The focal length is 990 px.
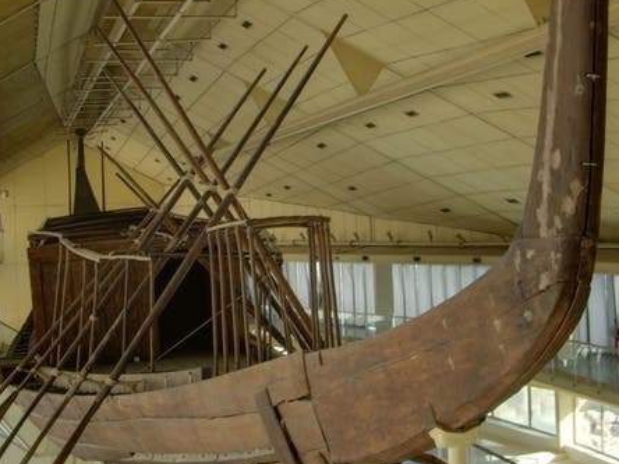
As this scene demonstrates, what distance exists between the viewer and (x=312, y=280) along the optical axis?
7.77 meters

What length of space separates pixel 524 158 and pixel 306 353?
9079mm

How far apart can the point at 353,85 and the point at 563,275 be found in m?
10.6

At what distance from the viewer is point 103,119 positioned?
2546 centimetres

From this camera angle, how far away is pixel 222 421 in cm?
649

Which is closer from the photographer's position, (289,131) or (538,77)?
(538,77)

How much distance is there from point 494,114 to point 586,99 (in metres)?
9.45

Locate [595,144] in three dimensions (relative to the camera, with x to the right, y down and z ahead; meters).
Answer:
(1.03, -0.32, 3.53)

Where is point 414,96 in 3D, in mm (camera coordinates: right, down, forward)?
(1458, -1873, 13602)

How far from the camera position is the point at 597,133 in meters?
3.53

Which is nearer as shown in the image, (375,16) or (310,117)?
(375,16)

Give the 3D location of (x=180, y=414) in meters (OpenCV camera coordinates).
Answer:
(-0.93, 1.31, 7.12)

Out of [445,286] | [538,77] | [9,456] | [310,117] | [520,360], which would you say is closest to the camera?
[520,360]

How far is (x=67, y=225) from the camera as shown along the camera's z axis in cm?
1341

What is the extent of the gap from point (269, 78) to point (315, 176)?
6.27 meters

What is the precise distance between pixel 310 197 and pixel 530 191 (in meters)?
21.8

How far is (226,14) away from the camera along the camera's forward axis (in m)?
14.3

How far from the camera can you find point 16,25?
42.2 feet

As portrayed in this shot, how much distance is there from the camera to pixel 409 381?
4.62 meters

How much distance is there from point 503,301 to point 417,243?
2005 cm

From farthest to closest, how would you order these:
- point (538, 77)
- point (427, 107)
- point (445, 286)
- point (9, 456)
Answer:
1. point (445, 286)
2. point (9, 456)
3. point (427, 107)
4. point (538, 77)

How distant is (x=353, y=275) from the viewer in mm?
29484
